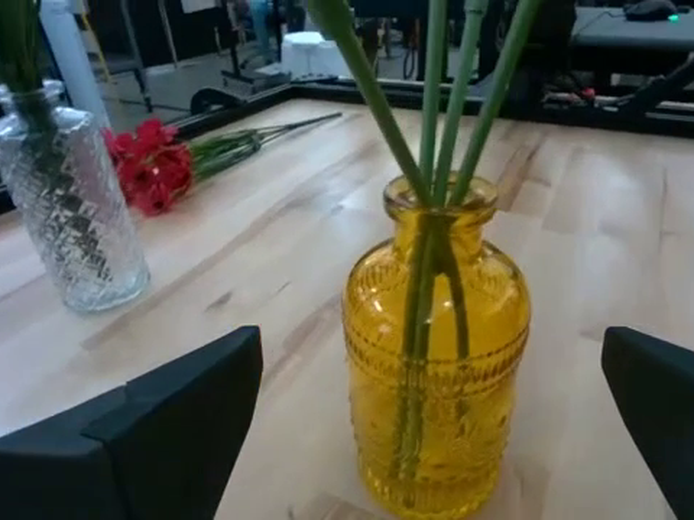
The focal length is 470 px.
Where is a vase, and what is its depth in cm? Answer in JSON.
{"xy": [433, 384], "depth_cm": 14.0}
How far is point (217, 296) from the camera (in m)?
0.308
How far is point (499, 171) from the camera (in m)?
0.484
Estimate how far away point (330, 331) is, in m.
0.277
